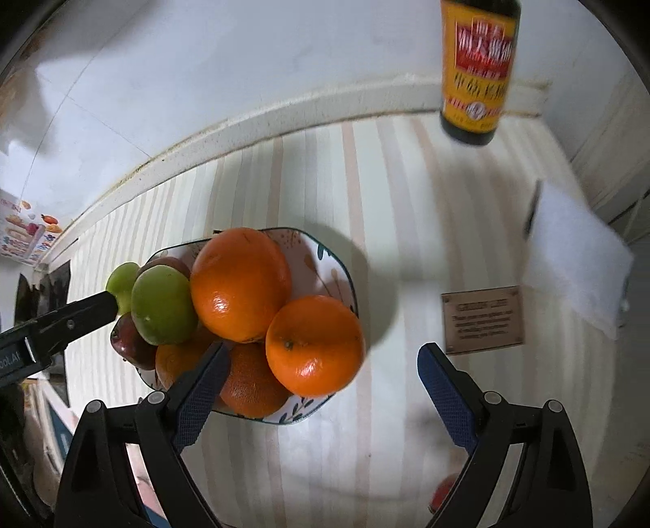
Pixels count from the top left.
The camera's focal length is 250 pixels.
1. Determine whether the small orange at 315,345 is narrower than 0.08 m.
Yep.
